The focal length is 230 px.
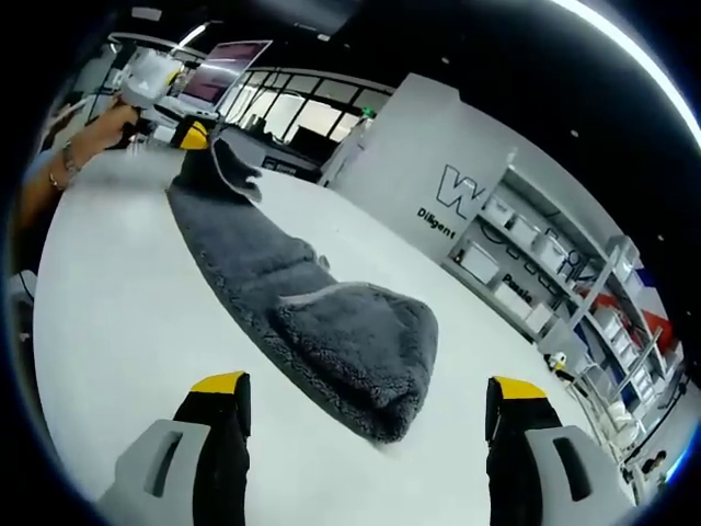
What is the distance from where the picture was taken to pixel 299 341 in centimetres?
17.1

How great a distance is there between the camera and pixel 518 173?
65.02 inches

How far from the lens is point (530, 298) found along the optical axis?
7.321 ft

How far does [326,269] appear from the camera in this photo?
1.161 feet

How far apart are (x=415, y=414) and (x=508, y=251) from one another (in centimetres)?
271.4

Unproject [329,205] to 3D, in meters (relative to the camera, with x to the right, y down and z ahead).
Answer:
(-0.124, -0.244, 0.805)

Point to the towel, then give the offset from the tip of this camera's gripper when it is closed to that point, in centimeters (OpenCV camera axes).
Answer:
(329, 318), offset (-4.2, -1.5, 7.7)

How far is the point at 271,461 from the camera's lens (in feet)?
0.310

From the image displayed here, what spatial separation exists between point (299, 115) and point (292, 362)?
4.627 m

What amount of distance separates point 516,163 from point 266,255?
300.2cm

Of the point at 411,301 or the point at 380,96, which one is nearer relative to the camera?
the point at 411,301

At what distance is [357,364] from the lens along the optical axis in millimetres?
167

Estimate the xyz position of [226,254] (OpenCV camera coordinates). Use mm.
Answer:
(-153, -20, 226)

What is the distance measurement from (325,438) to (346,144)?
2785 millimetres

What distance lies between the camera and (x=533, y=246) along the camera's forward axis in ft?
5.993

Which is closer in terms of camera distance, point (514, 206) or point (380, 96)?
point (514, 206)

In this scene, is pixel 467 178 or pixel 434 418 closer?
pixel 434 418

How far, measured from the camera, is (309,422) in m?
0.136

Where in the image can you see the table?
(110, 329)
